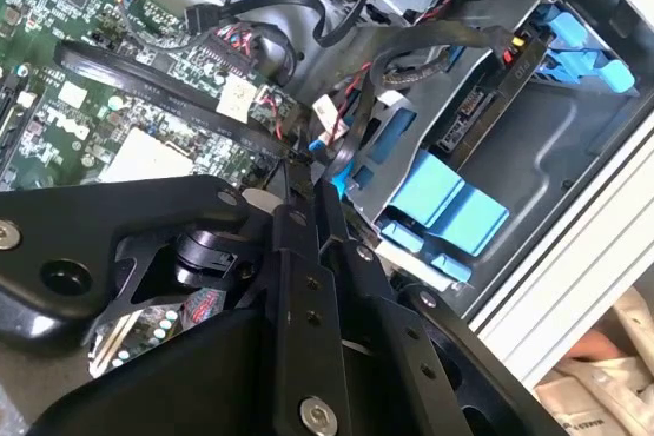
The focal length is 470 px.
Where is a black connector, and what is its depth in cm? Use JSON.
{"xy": [202, 18], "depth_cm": 25.8}
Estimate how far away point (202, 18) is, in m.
0.26
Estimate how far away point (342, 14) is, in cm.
29.4
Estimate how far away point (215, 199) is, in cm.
10.7
